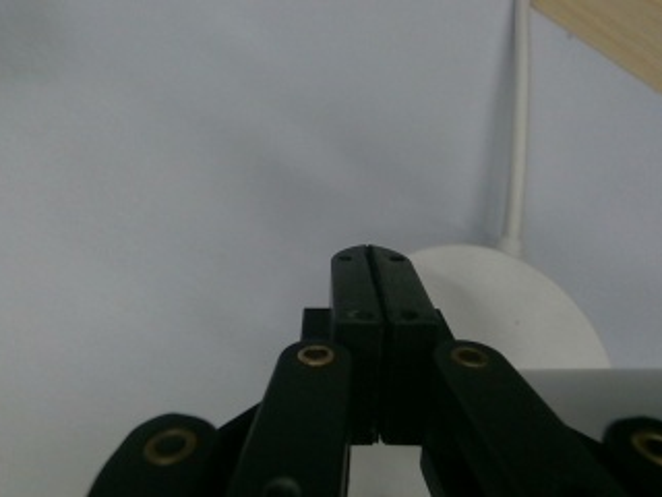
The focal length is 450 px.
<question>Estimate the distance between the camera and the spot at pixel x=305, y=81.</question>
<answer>The distance between the lens and the spot at pixel x=305, y=81 is 18.6 centimeters.</answer>
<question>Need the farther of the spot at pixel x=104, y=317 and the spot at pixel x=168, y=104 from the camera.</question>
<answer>Looking at the spot at pixel x=104, y=317 and the spot at pixel x=168, y=104, the one further back is the spot at pixel x=168, y=104.</answer>
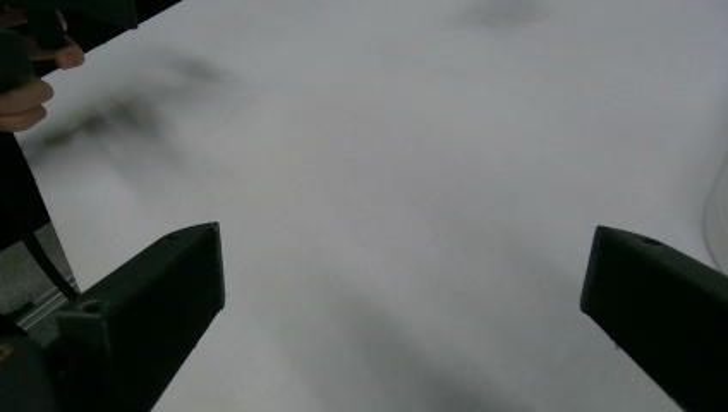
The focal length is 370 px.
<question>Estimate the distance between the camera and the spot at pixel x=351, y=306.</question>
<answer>The distance between the lens and the spot at pixel x=351, y=306 is 17.2 centimeters.</answer>
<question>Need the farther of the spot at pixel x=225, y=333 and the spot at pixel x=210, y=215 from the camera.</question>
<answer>Looking at the spot at pixel x=225, y=333 and the spot at pixel x=210, y=215, the one further back is the spot at pixel x=210, y=215.</answer>
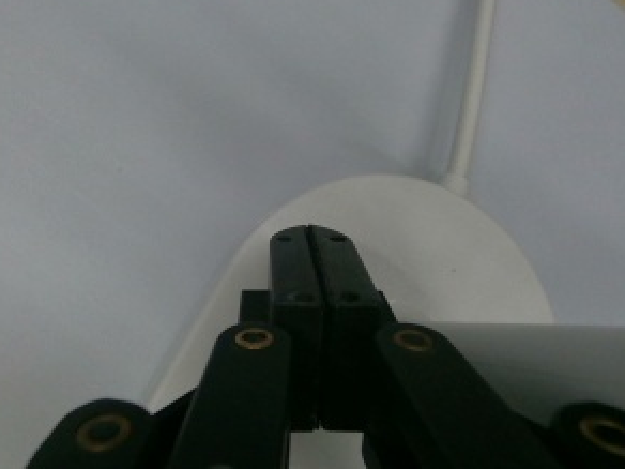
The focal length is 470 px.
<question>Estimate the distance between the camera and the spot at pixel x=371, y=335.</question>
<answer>The distance between the lens and the spot at pixel x=371, y=335 is 7.7 centimeters.</answer>
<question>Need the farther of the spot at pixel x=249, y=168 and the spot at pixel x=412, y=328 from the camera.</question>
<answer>Looking at the spot at pixel x=249, y=168 and the spot at pixel x=412, y=328, the one further back is the spot at pixel x=249, y=168.</answer>
